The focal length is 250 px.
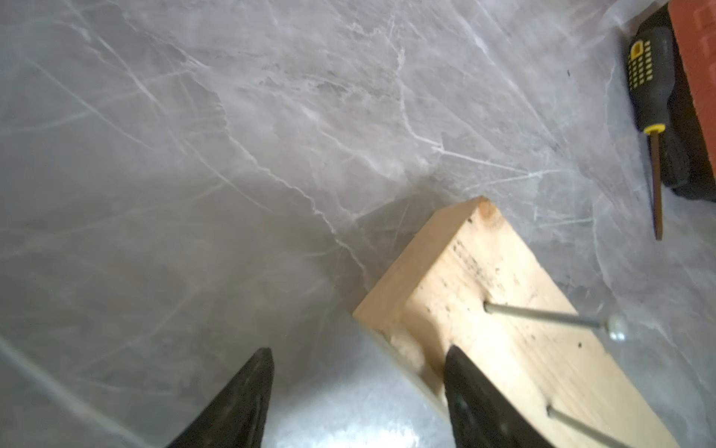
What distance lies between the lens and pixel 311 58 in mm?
146

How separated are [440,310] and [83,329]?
0.14m

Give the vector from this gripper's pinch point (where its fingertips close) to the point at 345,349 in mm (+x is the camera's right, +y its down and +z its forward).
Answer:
(-5, 10, 31)

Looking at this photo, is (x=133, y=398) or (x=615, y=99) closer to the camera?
(x=133, y=398)

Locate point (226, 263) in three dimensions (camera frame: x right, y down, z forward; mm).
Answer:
(-60, 18, 115)

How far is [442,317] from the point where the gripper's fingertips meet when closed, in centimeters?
3.8

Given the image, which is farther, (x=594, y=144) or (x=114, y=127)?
(x=594, y=144)

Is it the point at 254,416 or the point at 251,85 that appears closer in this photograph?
the point at 254,416

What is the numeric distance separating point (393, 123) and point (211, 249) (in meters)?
0.12

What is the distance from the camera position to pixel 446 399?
0.307ft

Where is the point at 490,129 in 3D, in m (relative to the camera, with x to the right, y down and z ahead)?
(0.098, -0.063, 0.184)

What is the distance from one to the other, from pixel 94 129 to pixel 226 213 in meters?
0.06

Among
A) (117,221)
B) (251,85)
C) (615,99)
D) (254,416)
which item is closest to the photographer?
(254,416)

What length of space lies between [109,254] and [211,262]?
37mm

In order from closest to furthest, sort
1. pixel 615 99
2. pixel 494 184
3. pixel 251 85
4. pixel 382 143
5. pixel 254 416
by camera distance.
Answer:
pixel 254 416 < pixel 251 85 < pixel 382 143 < pixel 494 184 < pixel 615 99

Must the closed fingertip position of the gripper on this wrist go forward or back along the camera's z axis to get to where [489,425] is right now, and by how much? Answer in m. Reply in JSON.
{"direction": "back", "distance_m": 0.030}

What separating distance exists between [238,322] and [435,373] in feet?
0.28

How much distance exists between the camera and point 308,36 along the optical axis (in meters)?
0.15

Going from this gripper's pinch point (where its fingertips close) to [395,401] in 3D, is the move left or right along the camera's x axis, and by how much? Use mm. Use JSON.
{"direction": "right", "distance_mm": 20}

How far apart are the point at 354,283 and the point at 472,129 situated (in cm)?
13.2

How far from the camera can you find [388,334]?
93 millimetres

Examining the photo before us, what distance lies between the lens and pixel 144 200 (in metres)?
0.11

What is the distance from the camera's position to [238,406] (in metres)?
0.07

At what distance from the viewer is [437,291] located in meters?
0.10

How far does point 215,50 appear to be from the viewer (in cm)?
12.9

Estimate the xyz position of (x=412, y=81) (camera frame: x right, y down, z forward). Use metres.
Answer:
(0.037, -0.087, 0.168)

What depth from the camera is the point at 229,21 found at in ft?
0.44
